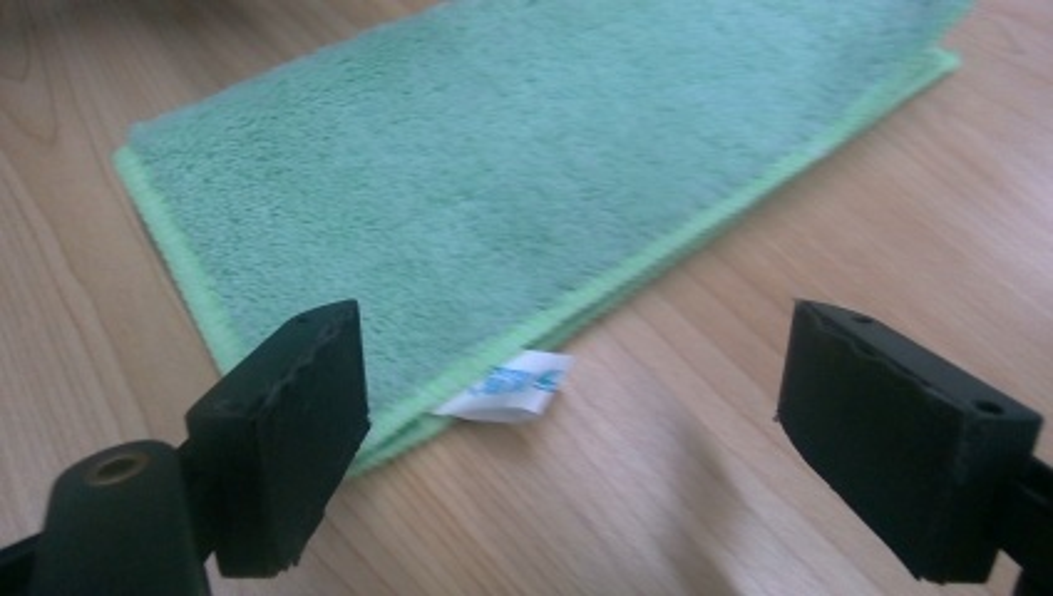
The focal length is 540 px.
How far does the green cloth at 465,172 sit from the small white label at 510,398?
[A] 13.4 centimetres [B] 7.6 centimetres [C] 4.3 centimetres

B

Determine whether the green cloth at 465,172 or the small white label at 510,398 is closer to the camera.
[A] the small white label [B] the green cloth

A

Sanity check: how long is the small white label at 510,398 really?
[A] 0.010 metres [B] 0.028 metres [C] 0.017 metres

B

